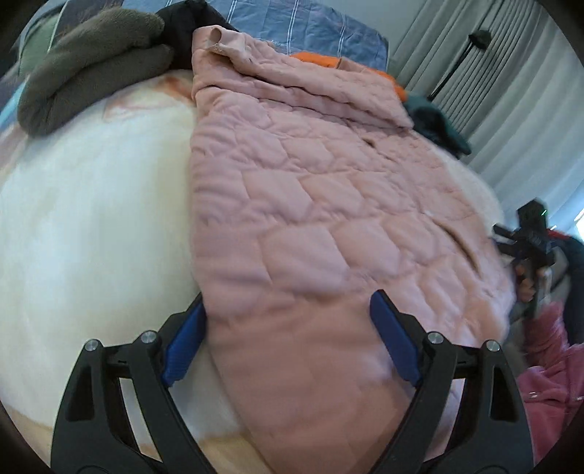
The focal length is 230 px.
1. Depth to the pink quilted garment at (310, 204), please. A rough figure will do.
153 mm
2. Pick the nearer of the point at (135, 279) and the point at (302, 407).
the point at (302, 407)
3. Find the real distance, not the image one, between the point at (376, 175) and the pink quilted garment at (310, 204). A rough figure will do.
105 mm
